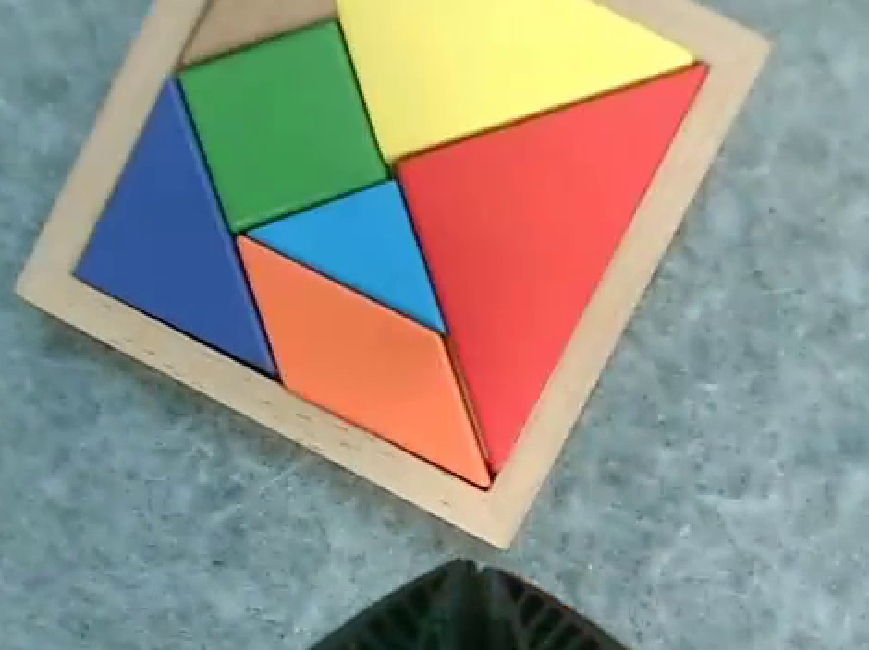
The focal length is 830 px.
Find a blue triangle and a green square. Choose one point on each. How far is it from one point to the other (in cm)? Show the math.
Blue triangle: pixel (355, 239), depth ≈ 17.6 cm
Green square: pixel (278, 113), depth ≈ 17.6 cm
Gap across the image ≈ 3.1 cm
Depth gap = 17.6 - 17.6 = 0.0 cm
Distance = √(gap across the image² + depth gap²) = √(3.1² + 0.0²) = 3.1 cm
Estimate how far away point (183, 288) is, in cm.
17.8
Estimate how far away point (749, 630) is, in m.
0.186
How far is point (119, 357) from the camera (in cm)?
18.8
